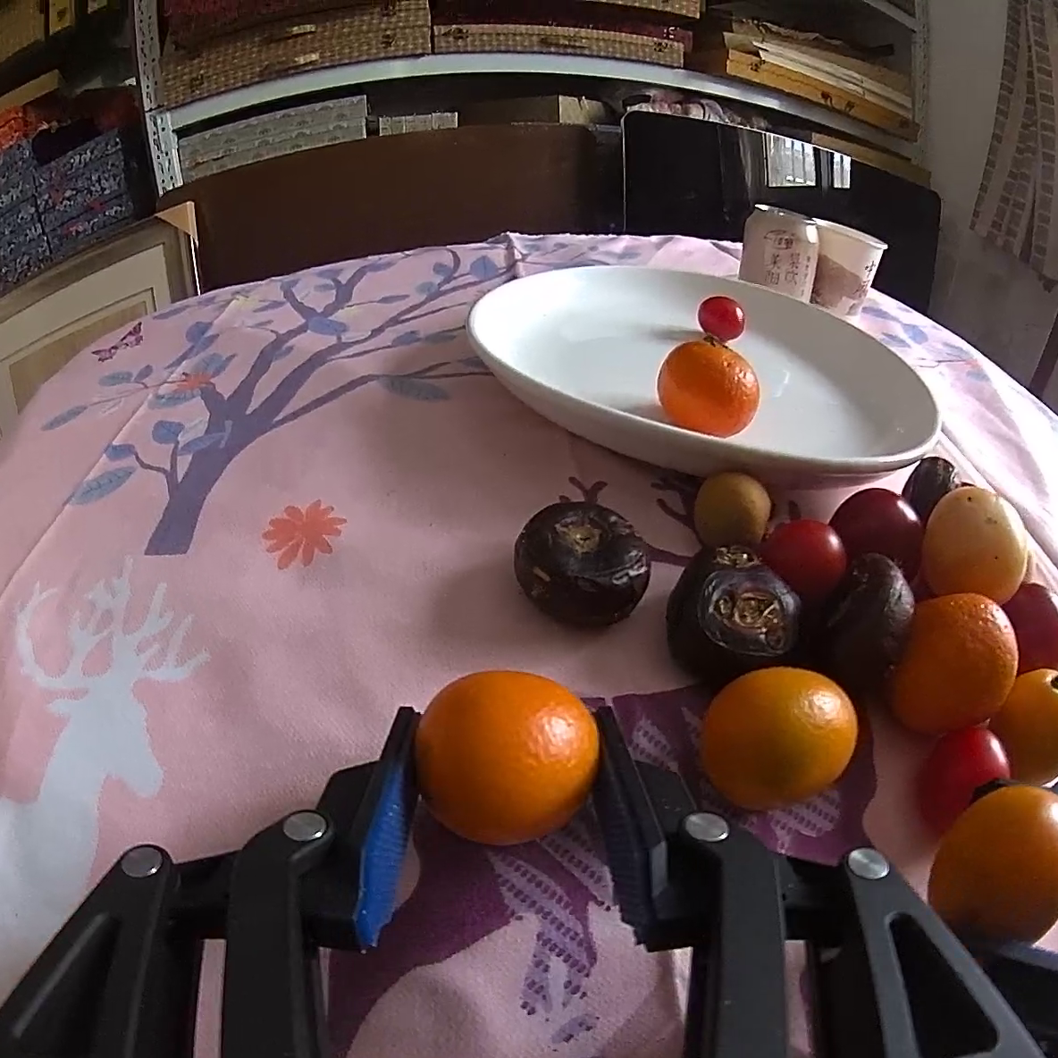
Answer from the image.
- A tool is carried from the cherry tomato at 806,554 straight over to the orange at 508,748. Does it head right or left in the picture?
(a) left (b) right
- (a)
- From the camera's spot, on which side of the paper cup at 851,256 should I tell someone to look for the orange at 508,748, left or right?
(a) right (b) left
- (b)
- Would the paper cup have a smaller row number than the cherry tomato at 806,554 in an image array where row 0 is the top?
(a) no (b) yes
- (b)
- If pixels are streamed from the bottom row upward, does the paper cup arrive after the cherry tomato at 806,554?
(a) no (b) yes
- (b)
